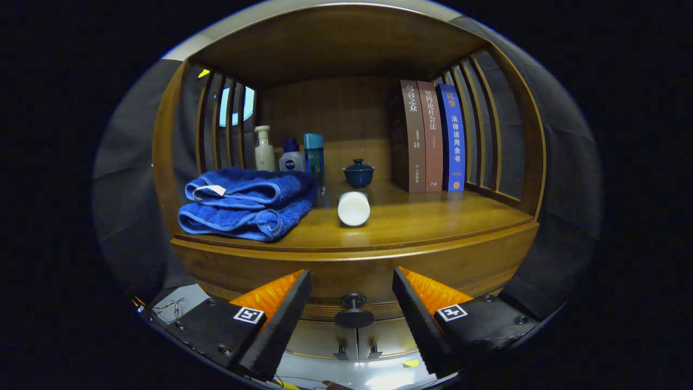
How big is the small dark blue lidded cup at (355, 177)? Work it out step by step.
True size ≈ 6.2 cm
Edge pixels: (348, 184), (369, 165)
Apparent size = sqrt((369 - 348)^2 + (184 - 165)^2) = 28 px
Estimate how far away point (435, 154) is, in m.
0.289
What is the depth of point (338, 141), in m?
0.451
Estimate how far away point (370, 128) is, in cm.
43.8
